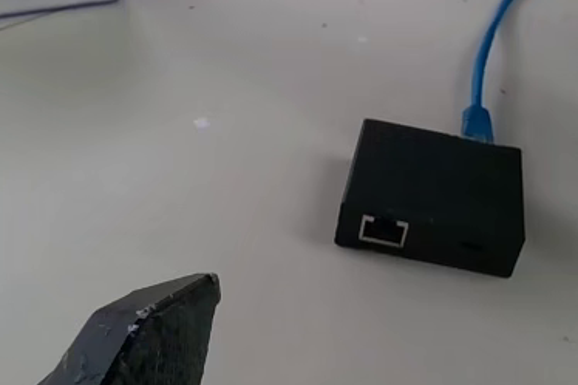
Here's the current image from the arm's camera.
With the camera unmoved, the horizontal direction the small black box at pixel [430, 197] must move in to be centred is left.
For the small black box at pixel [430, 197] to end up where the free port at pixel [379, 229] is, the camera-frame move is 0.015 meters to the left, 0.010 meters down and 0.000 meters forward.
